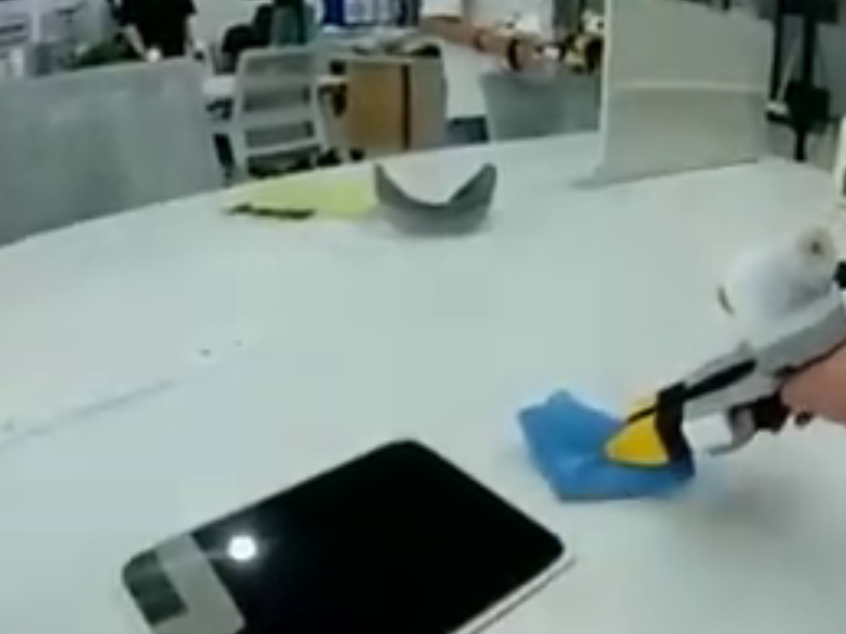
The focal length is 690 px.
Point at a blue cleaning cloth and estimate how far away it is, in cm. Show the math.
Location: (569, 433)
Opposite edges: (518, 415), (649, 495)
Span in the image = √((649 - 518)² + (495 - 415)²) = 153 px
Physical span ≈ 10.8 cm
Depth = focal length × physical span / span in the image = 690 × 10.8 / 153 = 48.7 cm
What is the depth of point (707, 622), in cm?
35.1
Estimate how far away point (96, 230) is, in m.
1.015
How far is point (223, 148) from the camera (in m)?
3.052
